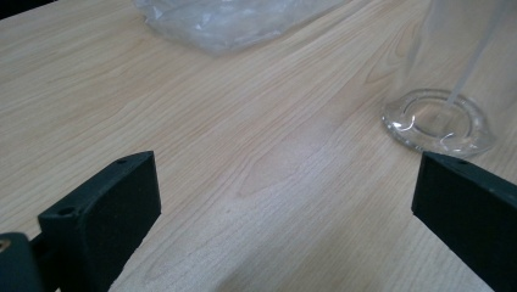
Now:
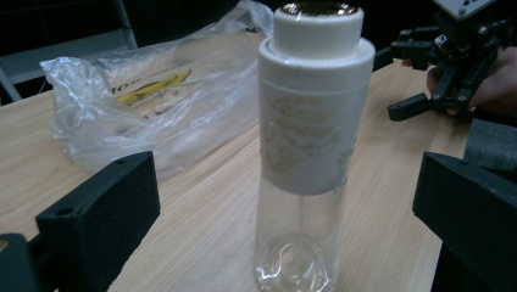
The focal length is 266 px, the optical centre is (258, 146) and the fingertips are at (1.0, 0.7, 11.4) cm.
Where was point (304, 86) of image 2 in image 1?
out of view
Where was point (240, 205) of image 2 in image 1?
[353, 68]
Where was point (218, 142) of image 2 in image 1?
[316, 11]
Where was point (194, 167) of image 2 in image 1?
[290, 35]
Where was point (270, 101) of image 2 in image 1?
out of view
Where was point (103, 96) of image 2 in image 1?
out of view
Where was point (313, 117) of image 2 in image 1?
out of view
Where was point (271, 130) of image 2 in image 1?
out of view
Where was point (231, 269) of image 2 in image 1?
[354, 123]
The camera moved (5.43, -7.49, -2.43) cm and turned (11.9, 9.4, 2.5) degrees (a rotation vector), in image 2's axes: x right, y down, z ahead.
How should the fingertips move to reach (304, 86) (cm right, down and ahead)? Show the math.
Same point in image 1: out of view, so can't triangulate
Depth ≈ 9.0 cm
Right of the camera = (x - centre x) · depth / focal length = (304 - 258) · 9.0 / 266 = 1.6 cm
Down from the camera = (y - centre y) · depth / focal length = (86 - 146) · 9.0 / 266 = -2.0 cm
Offset = (right, down, depth) - fingertips = (1.6, -2.0, 9.0) - (1.0, 0.7, 11.4) = (0.6, -2.7, -2.4) cm
Between the fingers? no
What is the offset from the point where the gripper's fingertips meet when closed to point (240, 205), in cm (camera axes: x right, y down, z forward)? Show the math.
Same point in image 1: (353, 68)
Lens distortion: small
Corrected for the turn = (353, 68) rotated by (-11.9, -9.4, -2.5) degrees = (301, 125)
Shift in y = 125 - 205 = -80 px
Pixels from centre = 125 - 146 = -21 px
Depth = (focal length · move down - pixels from centre · move ahead) / shift = (266 · (-7.49) - (-21) · (-2.43)) / (-80) = (-1992.34 - 51.03) / (-80) = -2043.37 / (-80) = 25.5 cm
Right of the camera = (x - centre x) · depth / focal length = (240 - 258) · 25.5 / 266 = -1.7 cm
Down from the camera = (y - centre y) · depth / focal length = (205 - 146) · 25.5 / 266 = 5.7 cm
Offset = (right, down, depth) - fingertips = (-1.7, 5.7, 25.5) - (1.0, 0.7, 11.4) = (-2.7, 5.0, 14.1) cm
Between the fingers? no
